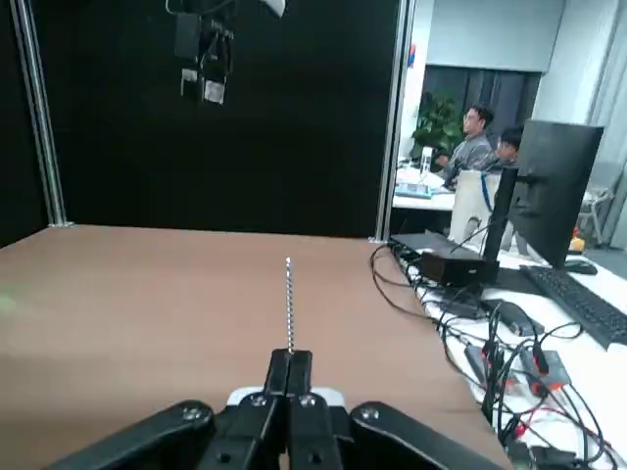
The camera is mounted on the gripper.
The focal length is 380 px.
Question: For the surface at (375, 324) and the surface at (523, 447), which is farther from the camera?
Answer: the surface at (375, 324)

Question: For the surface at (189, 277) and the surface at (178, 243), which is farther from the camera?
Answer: the surface at (178, 243)

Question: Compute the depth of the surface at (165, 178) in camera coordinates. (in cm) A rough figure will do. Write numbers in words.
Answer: one hundred thirty centimetres

